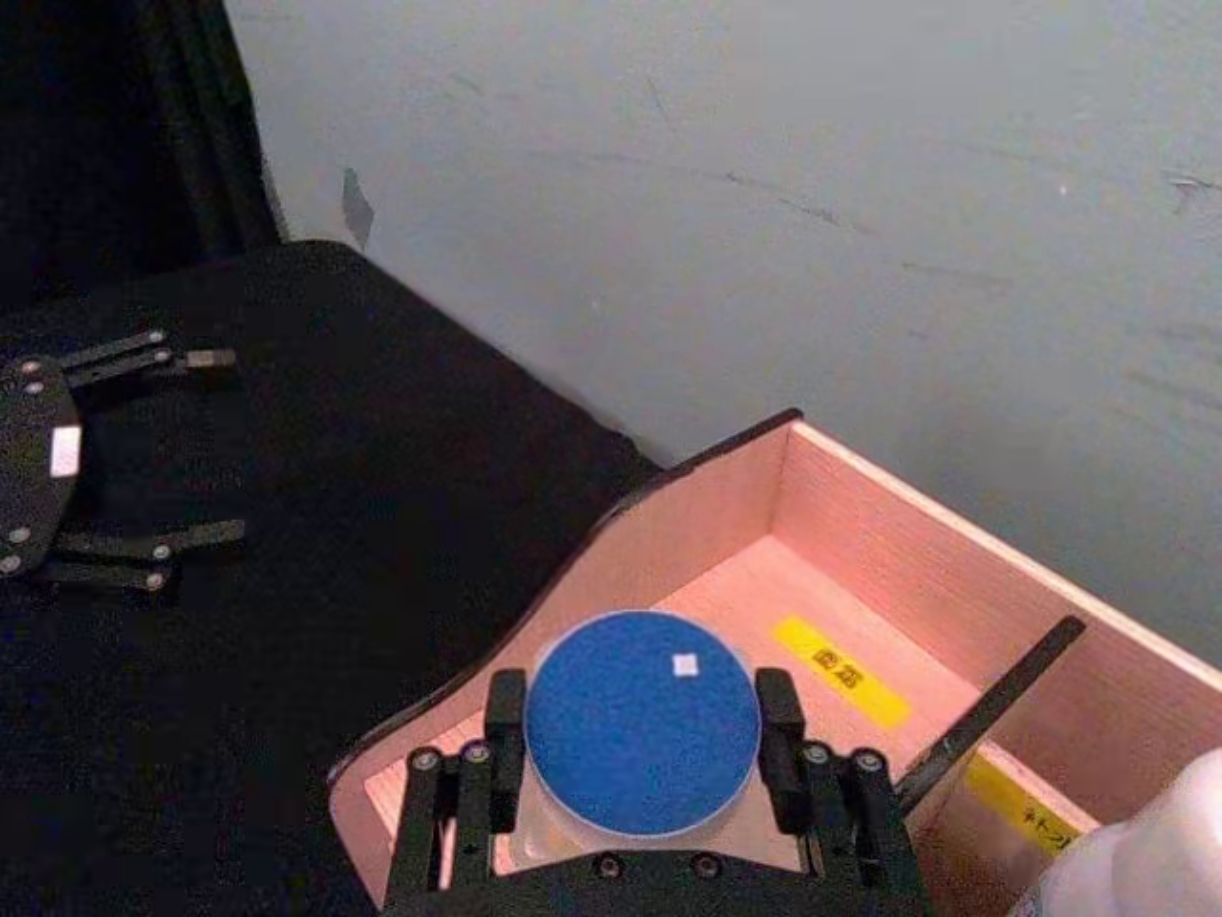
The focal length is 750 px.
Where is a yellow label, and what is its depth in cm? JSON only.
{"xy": [804, 640], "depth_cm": 25.8}
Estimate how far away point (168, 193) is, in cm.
77.9
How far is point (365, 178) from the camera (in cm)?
64.3
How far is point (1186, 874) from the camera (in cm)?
10.3
